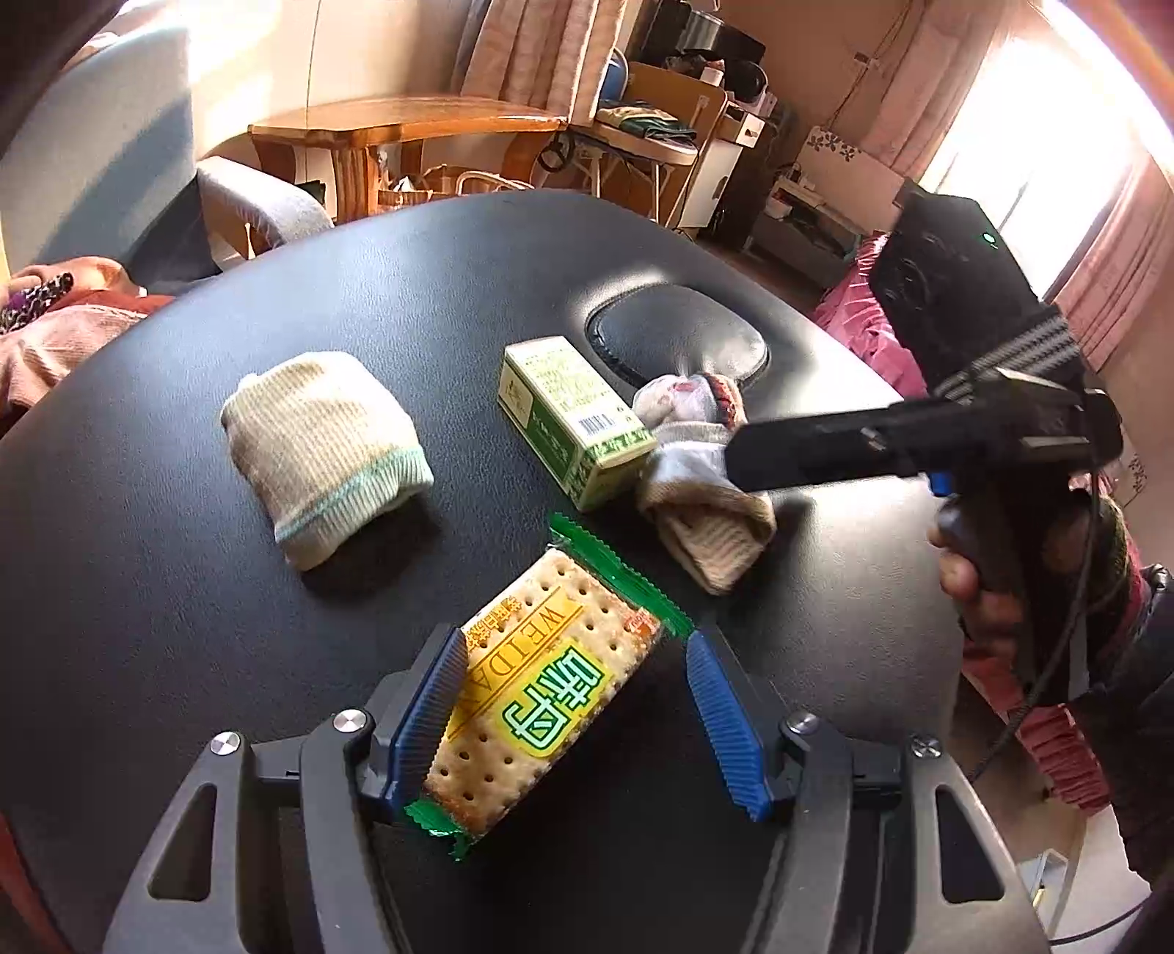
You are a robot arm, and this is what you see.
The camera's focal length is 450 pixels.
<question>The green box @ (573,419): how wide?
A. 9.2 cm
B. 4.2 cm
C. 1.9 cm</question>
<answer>B. 4.2 cm</answer>
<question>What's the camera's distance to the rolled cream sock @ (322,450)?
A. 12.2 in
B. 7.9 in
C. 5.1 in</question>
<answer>C. 5.1 in</answer>
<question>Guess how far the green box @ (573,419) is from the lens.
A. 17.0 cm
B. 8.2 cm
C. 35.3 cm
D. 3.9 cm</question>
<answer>A. 17.0 cm</answer>
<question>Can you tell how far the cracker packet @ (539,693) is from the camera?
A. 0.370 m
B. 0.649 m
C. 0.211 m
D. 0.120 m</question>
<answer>D. 0.120 m</answer>
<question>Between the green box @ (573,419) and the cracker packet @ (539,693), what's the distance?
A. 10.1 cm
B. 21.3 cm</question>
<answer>A. 10.1 cm</answer>
